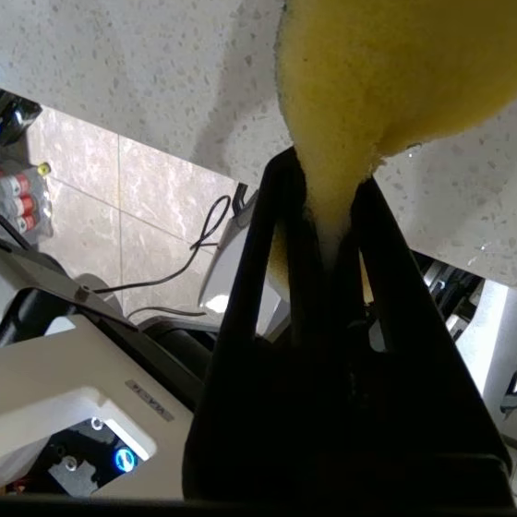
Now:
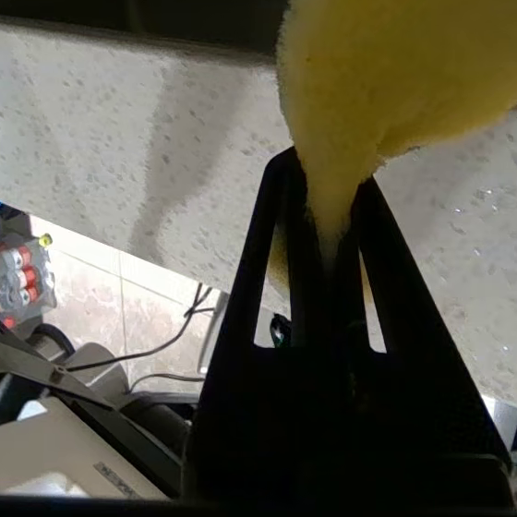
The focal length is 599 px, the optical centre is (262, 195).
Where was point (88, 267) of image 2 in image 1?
[86, 198]
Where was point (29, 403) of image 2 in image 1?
[57, 319]
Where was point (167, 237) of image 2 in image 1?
[240, 145]
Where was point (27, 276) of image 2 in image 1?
[24, 204]
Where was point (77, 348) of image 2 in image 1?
[72, 278]
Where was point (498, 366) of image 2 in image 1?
out of view
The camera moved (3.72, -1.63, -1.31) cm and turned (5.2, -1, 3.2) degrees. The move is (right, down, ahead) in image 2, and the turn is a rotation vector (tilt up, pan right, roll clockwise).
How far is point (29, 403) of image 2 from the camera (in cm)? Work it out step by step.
In image 1: (57, 319)
Lens distortion: small
With the camera's turn undone = (57, 319) rotated by (-5.2, 1, -3.2) degrees = (73, 387)
Parallax in x = 73 - 29 = 44 px
Pixels from centre = 73 - 262 = -189 px
Depth = (focal length · move right - pixels from centre · move ahead) / parallax = (599 · 3.72 - (-189) · (-1.31)) / 44 = (2228.28 - 247.59) / 44 = 1980.69 / 44 = 45.0 cm
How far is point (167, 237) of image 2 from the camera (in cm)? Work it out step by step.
In image 1: (240, 145)
Lens distortion: small
With the camera's turn undone = (240, 145) rotated by (-5.2, 1, -3.2) degrees = (249, 200)
Parallax in x = 249 - 167 = 82 px
Pixels from centre = 249 - 262 = -13 px
Depth = (focal length · move right - pixels from centre · move ahead) / parallax = (599 · 3.72 - (-13) · (-1.31)) / 82 = (2228.28 - 17.03) / 82 = 2211.25 / 82 = 27.0 cm
